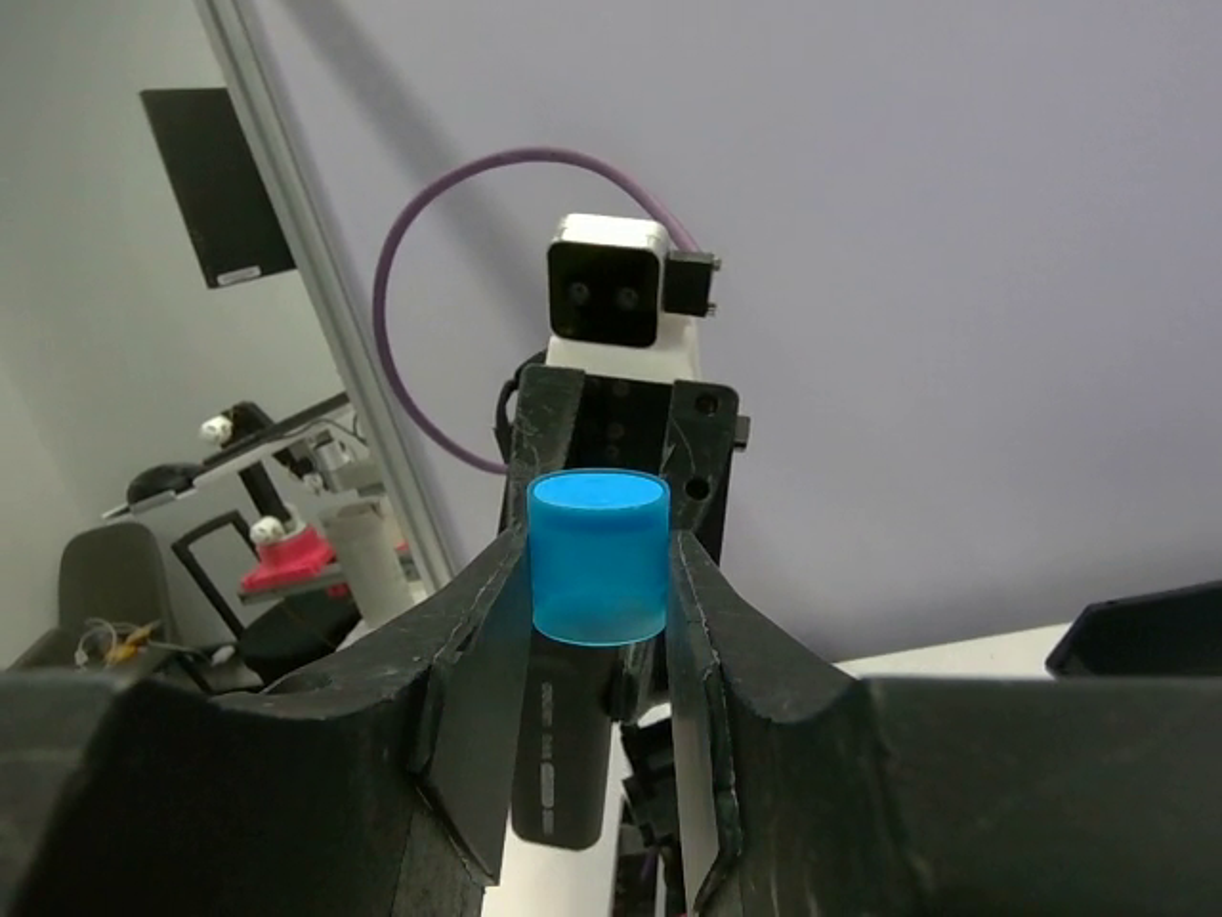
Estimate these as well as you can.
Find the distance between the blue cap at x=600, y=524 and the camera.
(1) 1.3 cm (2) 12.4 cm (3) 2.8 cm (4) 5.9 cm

2

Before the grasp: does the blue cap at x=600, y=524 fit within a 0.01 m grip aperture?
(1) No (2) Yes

1

